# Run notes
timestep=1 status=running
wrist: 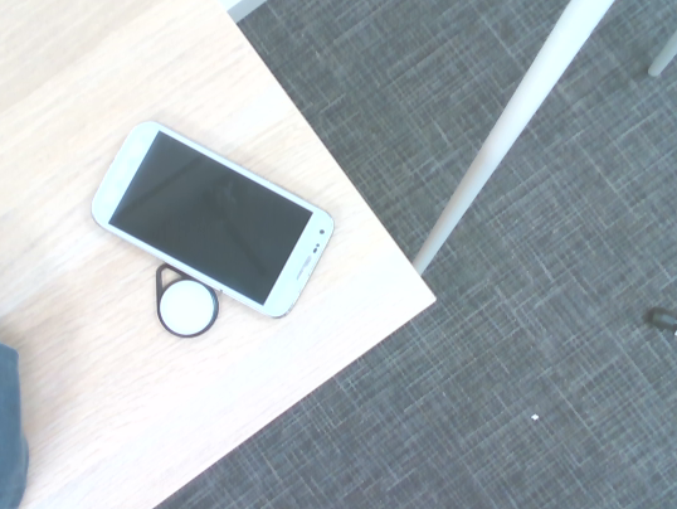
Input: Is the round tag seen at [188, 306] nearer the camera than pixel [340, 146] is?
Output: Yes.
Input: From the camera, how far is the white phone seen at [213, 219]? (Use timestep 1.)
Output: It's about 17.1 inches away.
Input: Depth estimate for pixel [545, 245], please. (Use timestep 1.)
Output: Pixel [545, 245] sits about 46.9 inches away.
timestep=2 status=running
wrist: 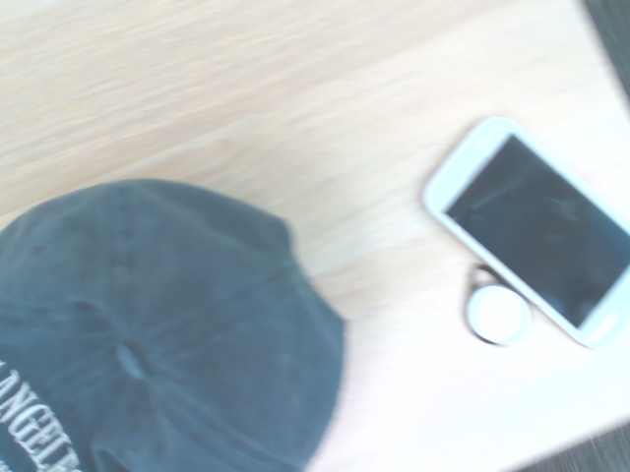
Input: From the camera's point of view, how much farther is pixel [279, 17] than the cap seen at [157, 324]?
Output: Close to 3.0 inches.
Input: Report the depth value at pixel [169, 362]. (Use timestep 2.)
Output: Roughly 10.6 inches from the viewpoint.
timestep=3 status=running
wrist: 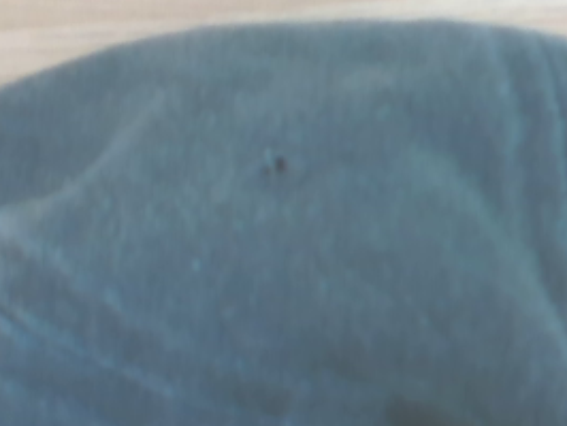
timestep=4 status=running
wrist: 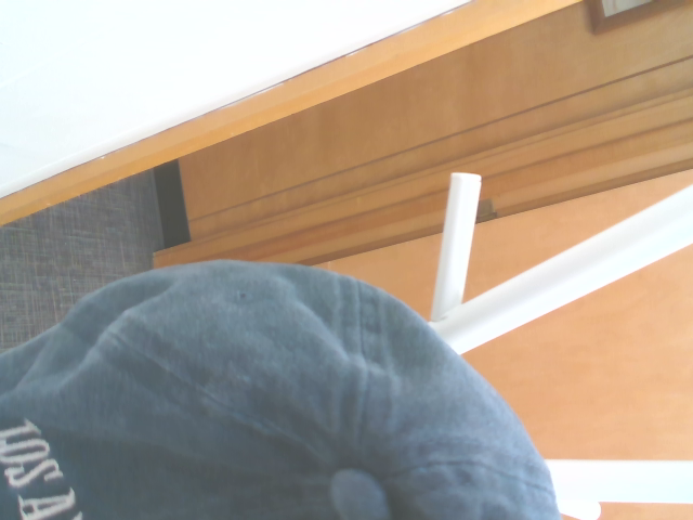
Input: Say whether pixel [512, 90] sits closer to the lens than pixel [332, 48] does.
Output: No.
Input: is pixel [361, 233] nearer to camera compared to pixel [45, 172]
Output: No.
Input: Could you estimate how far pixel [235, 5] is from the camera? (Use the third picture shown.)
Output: Roughly 9.4 inches from the viewpoint.
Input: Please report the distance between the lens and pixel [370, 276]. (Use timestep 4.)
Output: About 60.3 inches.
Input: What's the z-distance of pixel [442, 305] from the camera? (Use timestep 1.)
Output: Its depth is about 46.7 inches.
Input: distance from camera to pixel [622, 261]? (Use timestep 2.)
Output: 13.2 inches.
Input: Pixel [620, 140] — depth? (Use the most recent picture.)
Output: That's 56.2 inches.
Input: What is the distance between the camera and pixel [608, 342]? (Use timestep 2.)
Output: 13.4 inches, roughly.
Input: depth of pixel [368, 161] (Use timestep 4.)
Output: 64.3 inches.
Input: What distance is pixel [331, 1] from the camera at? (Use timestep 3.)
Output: About 9.4 inches.
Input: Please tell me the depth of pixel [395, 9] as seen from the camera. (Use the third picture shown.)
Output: Close to 9.4 inches.
